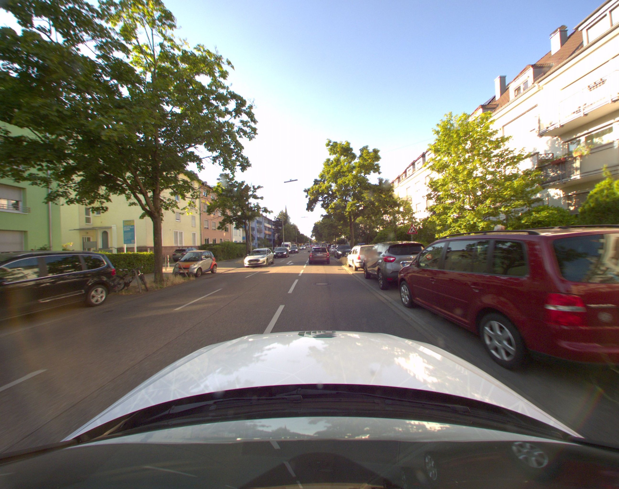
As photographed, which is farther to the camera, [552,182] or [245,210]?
[245,210]

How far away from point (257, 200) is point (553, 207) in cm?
2292

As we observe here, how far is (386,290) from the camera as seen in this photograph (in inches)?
294

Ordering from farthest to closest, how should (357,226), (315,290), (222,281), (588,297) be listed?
(357,226)
(222,281)
(315,290)
(588,297)

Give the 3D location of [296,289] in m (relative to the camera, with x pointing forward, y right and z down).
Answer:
(8.25, -0.63, 1.61)

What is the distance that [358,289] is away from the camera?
813 centimetres

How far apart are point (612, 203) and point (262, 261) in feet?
60.7

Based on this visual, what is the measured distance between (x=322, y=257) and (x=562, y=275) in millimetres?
15892

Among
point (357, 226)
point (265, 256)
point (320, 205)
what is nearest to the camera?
point (265, 256)

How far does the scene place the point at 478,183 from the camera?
11599 millimetres

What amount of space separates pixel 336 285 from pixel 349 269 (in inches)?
235

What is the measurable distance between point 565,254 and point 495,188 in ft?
39.6

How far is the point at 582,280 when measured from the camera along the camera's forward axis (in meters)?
2.19

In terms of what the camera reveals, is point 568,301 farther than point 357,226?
No

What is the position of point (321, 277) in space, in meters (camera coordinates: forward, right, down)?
(11.28, 0.39, 1.63)

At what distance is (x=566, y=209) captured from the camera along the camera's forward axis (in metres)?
12.3

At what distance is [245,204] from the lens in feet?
79.5

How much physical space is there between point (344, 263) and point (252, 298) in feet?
38.0

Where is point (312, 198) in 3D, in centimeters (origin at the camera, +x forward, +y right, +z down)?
(1777, -13, -340)

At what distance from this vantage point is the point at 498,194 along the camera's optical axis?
11.9 metres

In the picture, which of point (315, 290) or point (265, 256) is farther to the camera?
point (265, 256)

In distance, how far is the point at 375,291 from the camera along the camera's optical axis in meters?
7.60

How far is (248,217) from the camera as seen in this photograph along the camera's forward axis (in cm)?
2473
